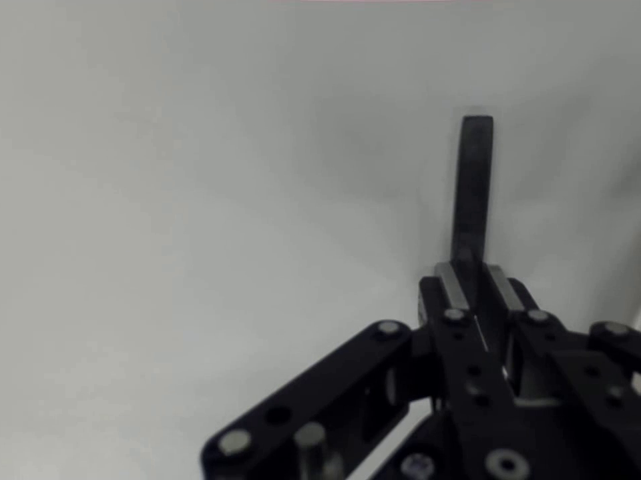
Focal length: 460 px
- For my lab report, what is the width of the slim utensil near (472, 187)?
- 0.012 m.
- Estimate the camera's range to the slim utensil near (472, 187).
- 0.159 m.
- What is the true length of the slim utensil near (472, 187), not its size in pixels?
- 0.053 m.
